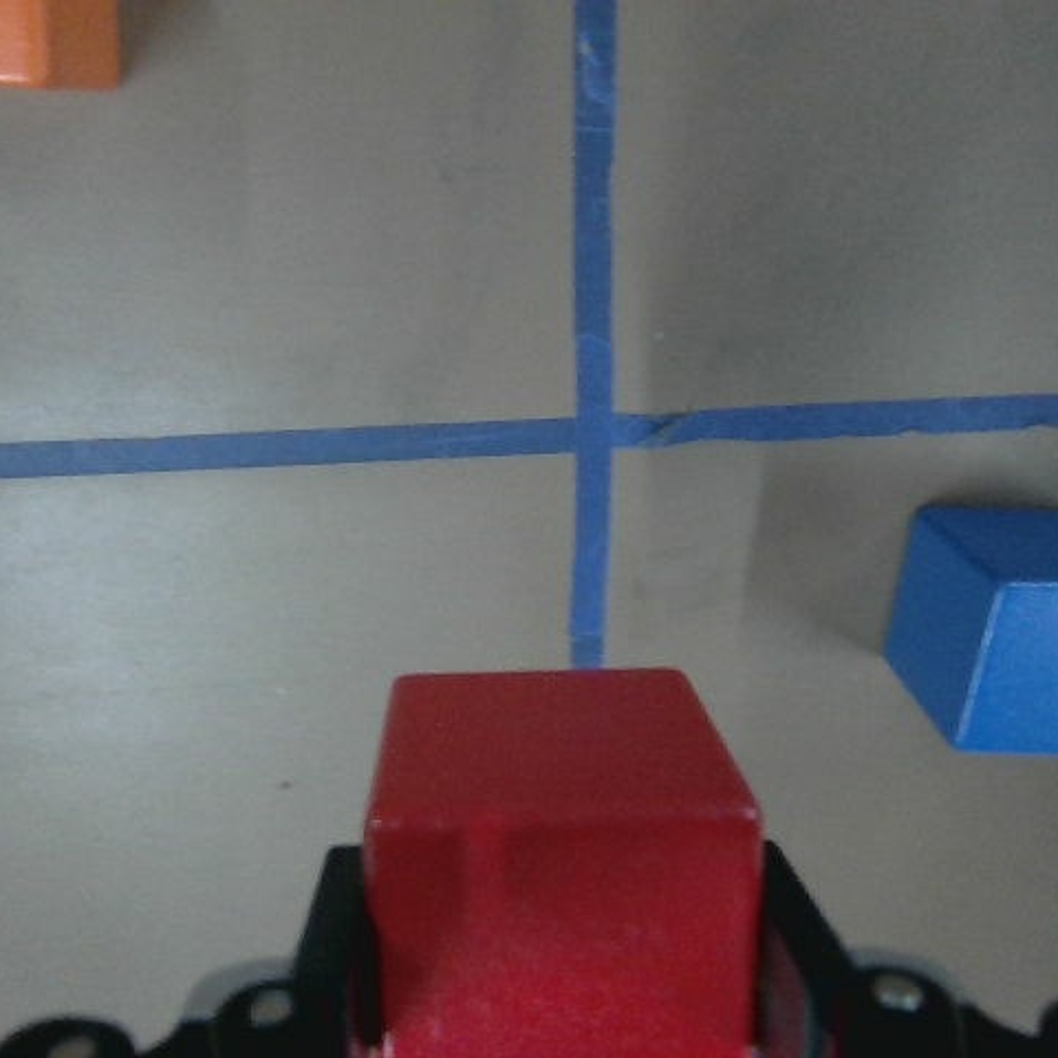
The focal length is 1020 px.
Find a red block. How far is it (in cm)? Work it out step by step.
Position in the image: (565, 836)
Endpoints: (366, 864), (761, 864)
Size in pixels = 761 - 366 = 395 px
Real size ≈ 4.8 cm
Depth = focal length * real size / size in pixels = 1020 * 4.8 / 395 = 12.4 cm
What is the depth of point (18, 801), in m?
0.32
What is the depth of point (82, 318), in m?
0.26
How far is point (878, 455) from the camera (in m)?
0.28
